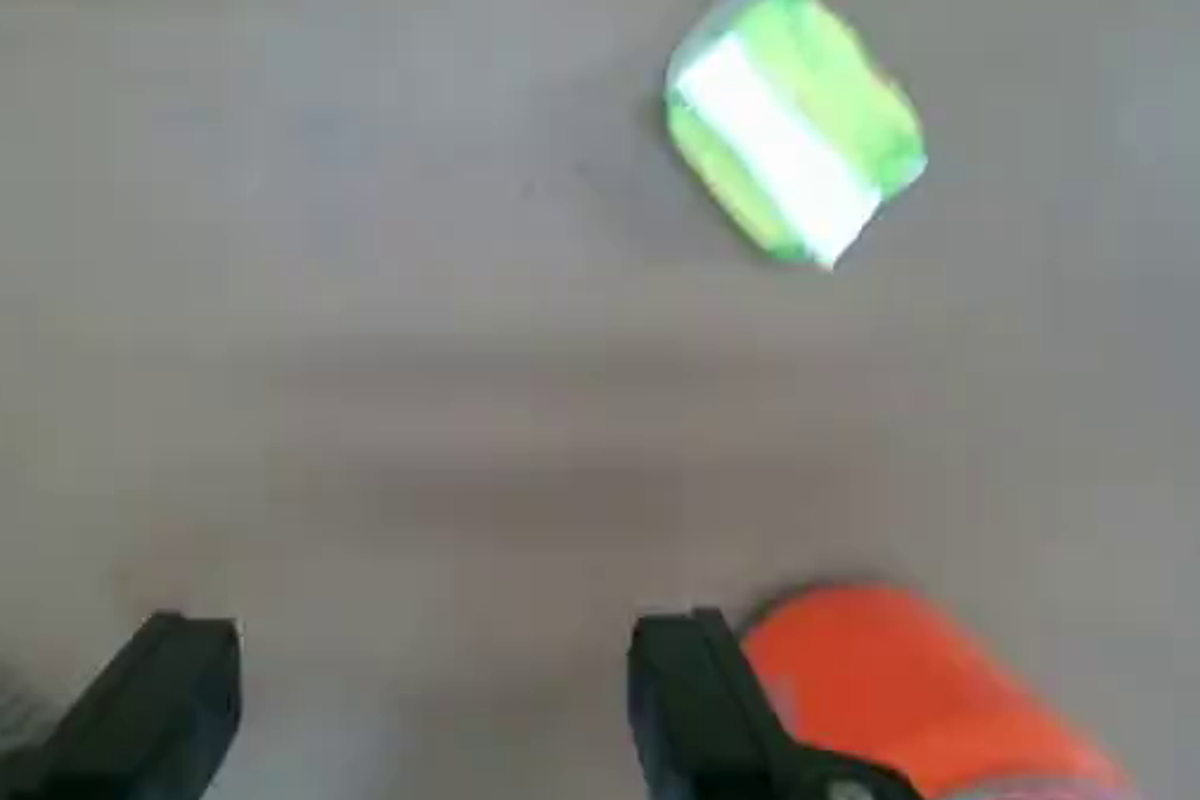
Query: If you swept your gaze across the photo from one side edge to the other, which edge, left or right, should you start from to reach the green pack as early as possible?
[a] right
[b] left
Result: a
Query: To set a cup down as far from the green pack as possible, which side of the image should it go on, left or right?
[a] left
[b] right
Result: a
